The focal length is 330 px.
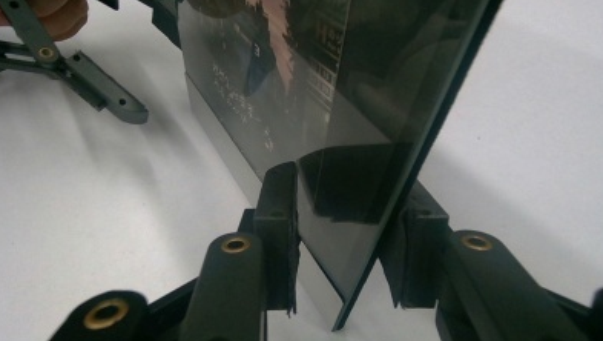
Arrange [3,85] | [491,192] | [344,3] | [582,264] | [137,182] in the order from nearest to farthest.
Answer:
[344,3], [582,264], [491,192], [137,182], [3,85]

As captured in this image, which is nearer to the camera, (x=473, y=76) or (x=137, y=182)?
(x=137, y=182)

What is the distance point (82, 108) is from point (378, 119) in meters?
0.235

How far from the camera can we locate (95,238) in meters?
0.164

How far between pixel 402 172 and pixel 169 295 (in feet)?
0.163

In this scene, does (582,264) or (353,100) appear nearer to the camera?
(353,100)

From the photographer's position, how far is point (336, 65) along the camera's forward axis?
0.215 feet

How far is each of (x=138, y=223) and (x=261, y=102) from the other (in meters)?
0.107

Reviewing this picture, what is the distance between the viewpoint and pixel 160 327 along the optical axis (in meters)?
0.061

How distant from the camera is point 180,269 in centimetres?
15.1

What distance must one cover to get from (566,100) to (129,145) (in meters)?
0.258

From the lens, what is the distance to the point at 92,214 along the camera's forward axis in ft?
0.570

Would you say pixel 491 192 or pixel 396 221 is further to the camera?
pixel 491 192

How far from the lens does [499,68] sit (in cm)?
21.0

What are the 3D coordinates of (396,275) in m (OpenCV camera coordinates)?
(0.022, 0.024, 0.078)

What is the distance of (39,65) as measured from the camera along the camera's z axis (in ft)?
0.510

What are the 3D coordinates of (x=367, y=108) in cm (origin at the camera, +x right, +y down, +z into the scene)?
(1.2, -1.2, 6.2)

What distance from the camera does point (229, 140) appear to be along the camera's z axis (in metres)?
0.165

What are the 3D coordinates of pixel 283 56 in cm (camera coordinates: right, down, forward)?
(-0.4, -2.8, 8.1)

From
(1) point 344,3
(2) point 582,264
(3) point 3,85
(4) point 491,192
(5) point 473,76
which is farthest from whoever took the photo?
(3) point 3,85

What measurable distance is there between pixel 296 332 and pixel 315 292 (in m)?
0.017

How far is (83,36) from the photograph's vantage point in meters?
0.284

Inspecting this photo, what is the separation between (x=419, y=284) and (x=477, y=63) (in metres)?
0.192
